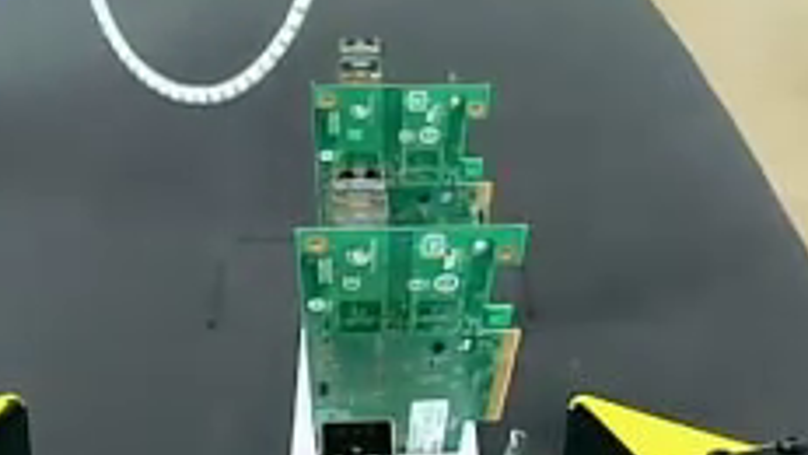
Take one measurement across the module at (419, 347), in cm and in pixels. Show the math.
Physical size: about 6.7 cm
Edges: (311, 350), (517, 346)
Apparent size = sqrt((517 - 311)^2 + (350 - 346)^2) = 206 px
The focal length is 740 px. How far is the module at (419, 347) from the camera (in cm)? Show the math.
Distance from the camera = focal length * physical size / apparent size = 740 * 6.7 / 206 = 24.1 cm
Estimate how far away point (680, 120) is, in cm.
49.0
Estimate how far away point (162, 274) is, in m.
0.396
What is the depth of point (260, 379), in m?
0.337
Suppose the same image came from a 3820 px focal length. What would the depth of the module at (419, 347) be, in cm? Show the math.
Distance from the camera = focal length * physical size / apparent size = 3820 * 6.7 / 206 = 124.2 cm
